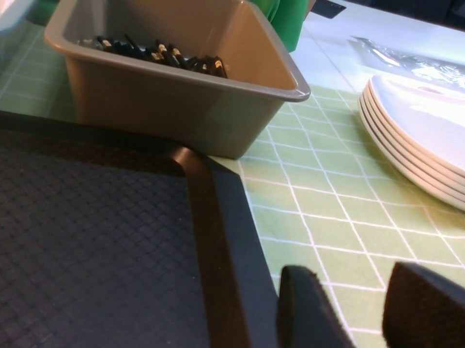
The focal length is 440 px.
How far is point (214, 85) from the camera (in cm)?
35.2
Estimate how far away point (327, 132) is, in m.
0.54
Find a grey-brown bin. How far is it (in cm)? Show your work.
Location: (173, 111)
Edges: (69, 79), (304, 79)
Size in the image = 304 - 69 = 235 px
Actual size ≈ 20.6 cm
Distance from the camera = focal length × actual size / size in the image = 440 × 20.6 / 235 = 38.6 cm
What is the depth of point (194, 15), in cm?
58.8
